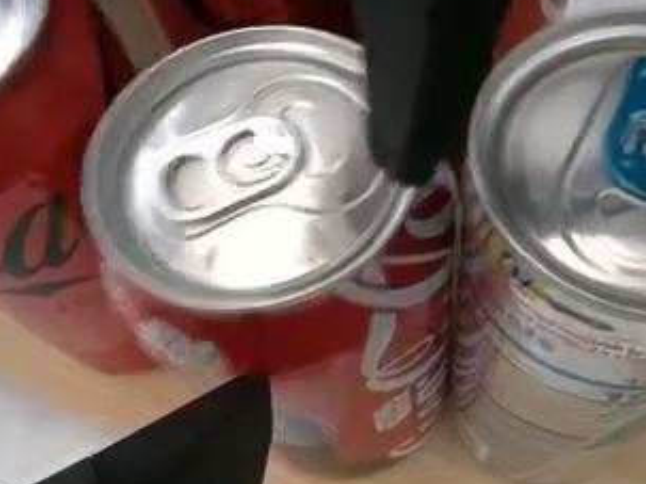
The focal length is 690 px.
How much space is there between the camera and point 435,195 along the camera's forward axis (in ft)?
0.349

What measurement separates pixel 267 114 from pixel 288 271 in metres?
0.029

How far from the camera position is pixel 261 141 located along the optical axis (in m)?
0.113

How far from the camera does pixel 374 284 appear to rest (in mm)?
104

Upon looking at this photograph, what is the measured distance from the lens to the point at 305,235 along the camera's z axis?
0.105 meters

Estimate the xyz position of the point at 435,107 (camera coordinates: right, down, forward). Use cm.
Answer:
(1.3, -1.5, 7.7)

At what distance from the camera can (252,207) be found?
108 mm

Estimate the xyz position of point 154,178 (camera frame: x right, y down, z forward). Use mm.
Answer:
(-26, -10, 113)

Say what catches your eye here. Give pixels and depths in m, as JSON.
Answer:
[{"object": "red cola can", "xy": [267, 218], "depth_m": 0.107}]

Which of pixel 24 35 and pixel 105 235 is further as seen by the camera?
pixel 24 35

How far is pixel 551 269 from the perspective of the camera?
0.088 meters

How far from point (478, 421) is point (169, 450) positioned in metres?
0.101

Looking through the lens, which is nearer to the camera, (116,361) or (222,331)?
(222,331)

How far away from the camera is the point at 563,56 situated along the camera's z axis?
100 mm

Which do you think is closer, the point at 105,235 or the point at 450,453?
the point at 105,235

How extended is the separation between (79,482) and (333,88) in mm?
73

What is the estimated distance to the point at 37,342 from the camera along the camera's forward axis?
24.2 centimetres
